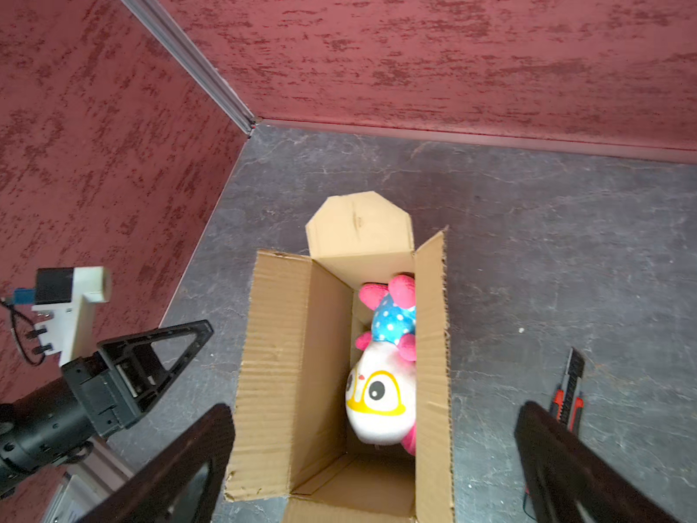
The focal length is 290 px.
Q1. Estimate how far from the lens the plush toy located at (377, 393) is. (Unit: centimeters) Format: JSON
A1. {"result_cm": 35.2}

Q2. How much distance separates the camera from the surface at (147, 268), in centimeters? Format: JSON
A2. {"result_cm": 67.1}

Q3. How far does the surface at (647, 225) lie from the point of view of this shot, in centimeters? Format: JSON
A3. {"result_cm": 37.8}

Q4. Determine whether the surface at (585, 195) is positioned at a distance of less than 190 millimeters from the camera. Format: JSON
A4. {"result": false}

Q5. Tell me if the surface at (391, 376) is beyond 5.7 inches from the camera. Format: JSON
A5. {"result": true}

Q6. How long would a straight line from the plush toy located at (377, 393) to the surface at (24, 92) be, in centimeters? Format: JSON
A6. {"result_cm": 64.3}

